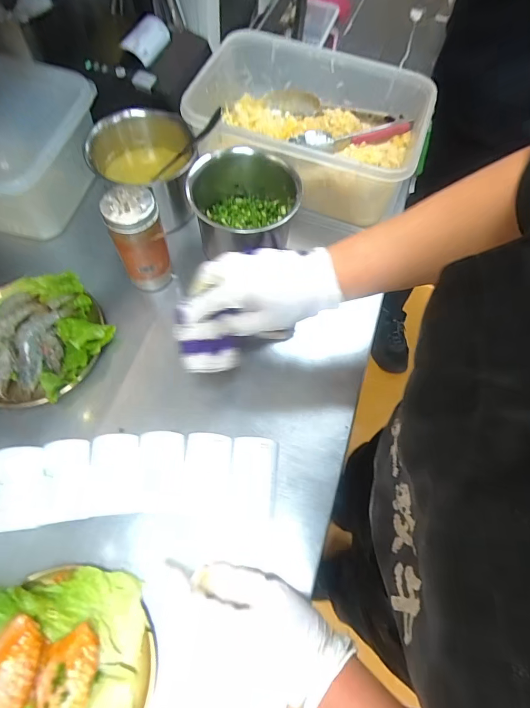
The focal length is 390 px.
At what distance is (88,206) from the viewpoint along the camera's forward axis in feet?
1.77

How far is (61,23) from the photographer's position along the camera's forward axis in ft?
2.25

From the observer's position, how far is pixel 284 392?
0.47 metres

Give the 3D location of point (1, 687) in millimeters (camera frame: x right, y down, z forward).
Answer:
(-210, 266, 312)

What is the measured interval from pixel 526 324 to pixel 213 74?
1.981 ft

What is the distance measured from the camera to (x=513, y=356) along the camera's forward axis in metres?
0.16

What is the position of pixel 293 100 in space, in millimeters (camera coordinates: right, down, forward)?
(44, -394, 608)

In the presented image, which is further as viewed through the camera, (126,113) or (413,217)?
(126,113)

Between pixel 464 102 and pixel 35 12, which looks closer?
pixel 35 12

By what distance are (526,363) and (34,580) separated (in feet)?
1.40

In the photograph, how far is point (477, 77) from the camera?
0.73 m

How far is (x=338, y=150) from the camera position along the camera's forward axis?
532mm

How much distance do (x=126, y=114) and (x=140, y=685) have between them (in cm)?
63.1

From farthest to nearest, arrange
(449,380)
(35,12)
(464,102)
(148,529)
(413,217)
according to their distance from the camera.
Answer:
(464,102)
(35,12)
(148,529)
(413,217)
(449,380)

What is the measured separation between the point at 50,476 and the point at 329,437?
294 mm

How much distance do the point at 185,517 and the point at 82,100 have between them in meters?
0.55

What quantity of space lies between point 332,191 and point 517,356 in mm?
427

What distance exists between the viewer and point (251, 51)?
58.9cm

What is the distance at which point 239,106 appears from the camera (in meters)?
0.62

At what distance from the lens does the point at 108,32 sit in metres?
0.69

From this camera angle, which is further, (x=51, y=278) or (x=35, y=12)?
(x=35, y=12)

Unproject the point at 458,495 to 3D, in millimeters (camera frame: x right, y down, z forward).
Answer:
(80, 58, 161)

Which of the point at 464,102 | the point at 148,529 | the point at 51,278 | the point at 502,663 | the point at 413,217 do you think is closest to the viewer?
the point at 502,663
